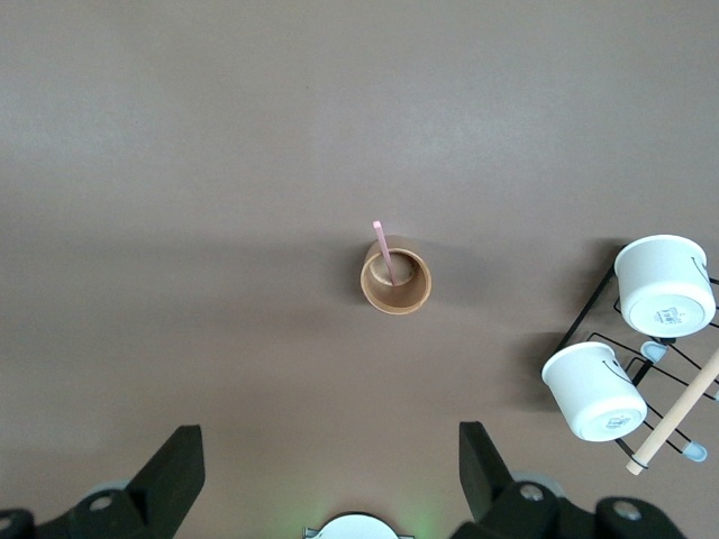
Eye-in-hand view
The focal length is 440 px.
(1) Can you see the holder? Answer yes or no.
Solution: Yes
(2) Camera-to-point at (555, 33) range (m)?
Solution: ~0.546 metres
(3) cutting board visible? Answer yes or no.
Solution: No
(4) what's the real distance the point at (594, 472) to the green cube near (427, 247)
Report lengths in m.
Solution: Not in view
